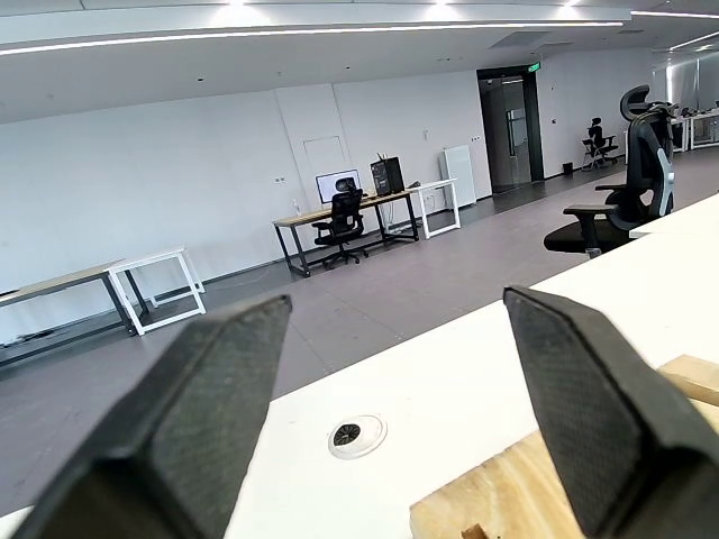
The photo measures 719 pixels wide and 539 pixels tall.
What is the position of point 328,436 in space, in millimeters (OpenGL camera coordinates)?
(-48, -161, -364)

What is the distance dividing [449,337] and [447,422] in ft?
0.56

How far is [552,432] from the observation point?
2.94 inches

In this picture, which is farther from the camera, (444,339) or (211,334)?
(444,339)

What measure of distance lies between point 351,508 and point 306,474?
6.3 centimetres

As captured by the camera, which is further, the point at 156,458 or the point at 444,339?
the point at 444,339

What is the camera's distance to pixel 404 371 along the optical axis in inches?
17.61

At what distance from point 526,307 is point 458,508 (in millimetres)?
190

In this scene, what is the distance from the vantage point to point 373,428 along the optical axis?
362mm

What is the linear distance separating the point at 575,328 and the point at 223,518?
0.250 feet

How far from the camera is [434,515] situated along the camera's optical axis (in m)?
0.22

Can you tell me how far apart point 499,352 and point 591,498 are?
16.15 inches

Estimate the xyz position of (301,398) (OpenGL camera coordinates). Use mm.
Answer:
(-92, -144, -437)

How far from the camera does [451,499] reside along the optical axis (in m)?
0.23

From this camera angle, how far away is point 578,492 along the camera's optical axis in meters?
0.07

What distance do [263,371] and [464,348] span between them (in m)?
0.42

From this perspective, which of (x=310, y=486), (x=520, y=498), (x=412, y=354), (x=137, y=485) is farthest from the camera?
(x=412, y=354)

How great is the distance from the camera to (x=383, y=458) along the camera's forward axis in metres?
0.32

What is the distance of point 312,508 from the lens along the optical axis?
0.29 metres

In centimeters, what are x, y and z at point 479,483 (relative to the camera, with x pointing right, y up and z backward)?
(7.2, -13.4, -23.1)

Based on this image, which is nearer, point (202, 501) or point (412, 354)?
point (202, 501)

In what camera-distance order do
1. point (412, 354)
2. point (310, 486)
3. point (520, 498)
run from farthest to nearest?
1. point (412, 354)
2. point (310, 486)
3. point (520, 498)

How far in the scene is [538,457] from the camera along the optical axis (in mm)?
238
